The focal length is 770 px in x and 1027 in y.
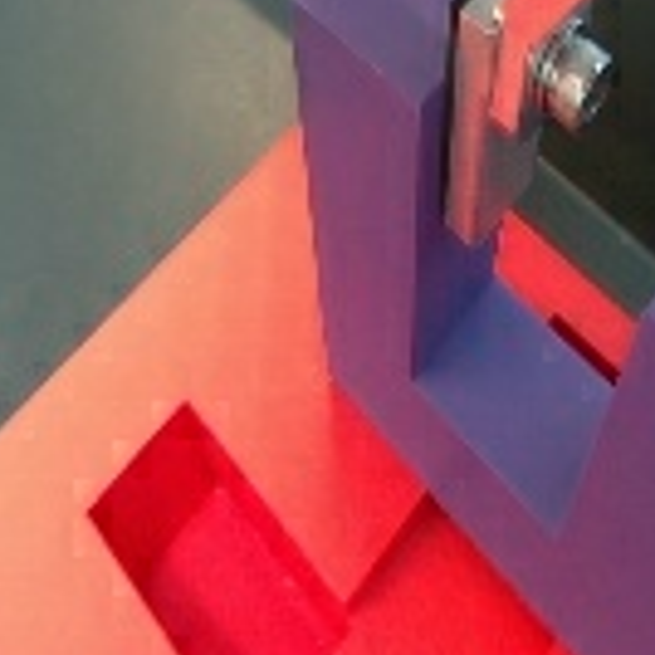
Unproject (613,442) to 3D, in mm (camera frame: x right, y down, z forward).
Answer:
(49, 15, 129)

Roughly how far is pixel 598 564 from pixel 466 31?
0.284 ft

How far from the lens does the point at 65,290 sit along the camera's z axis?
298mm

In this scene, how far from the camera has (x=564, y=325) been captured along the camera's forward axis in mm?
213

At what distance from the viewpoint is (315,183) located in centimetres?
16.2

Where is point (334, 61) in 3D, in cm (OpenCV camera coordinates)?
(0.1, -3.5, 13.4)

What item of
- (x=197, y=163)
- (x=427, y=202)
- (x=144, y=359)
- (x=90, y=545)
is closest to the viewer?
(x=427, y=202)

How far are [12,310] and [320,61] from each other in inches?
7.91

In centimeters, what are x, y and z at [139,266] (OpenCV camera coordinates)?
(-7.2, -1.8, 29.9)

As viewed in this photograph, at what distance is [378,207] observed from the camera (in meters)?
0.148

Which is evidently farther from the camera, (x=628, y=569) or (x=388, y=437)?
(x=388, y=437)

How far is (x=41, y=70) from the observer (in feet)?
1.136

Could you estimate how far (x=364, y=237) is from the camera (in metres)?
0.159

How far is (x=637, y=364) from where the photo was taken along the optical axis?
114 millimetres

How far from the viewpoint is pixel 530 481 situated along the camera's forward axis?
0.556ft

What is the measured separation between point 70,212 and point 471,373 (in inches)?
7.71

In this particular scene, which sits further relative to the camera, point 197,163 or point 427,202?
point 197,163

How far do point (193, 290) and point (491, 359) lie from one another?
0.303 ft

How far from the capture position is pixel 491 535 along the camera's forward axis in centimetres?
18.8

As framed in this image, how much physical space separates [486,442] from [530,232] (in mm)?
70

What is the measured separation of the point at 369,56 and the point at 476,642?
11.6 centimetres

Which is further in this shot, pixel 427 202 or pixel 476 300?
pixel 476 300

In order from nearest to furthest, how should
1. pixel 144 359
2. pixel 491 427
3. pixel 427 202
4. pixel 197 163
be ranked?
pixel 427 202 → pixel 491 427 → pixel 144 359 → pixel 197 163
